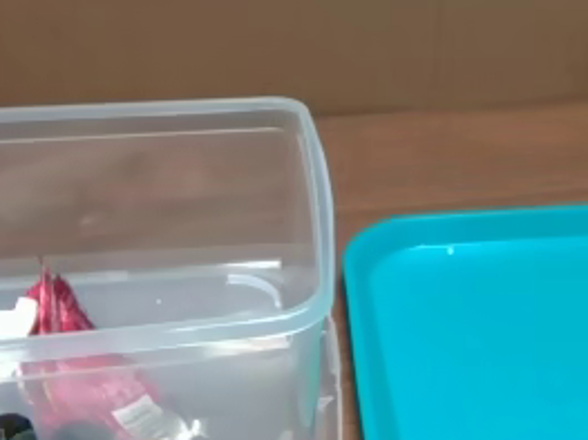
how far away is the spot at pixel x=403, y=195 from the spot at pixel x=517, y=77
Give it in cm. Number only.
20.1
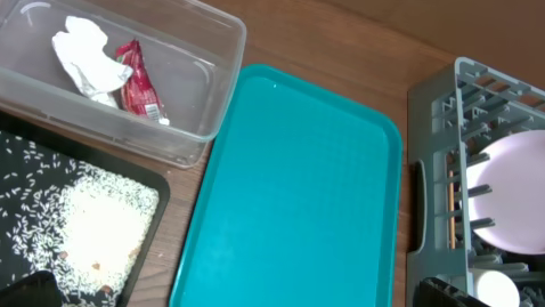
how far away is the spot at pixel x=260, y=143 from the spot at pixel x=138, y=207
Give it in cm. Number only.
20.0
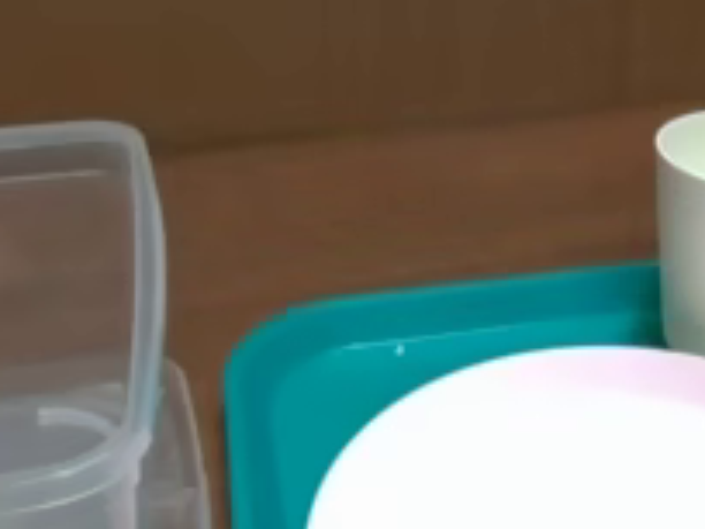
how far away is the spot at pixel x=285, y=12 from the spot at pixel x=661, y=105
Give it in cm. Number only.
23.3
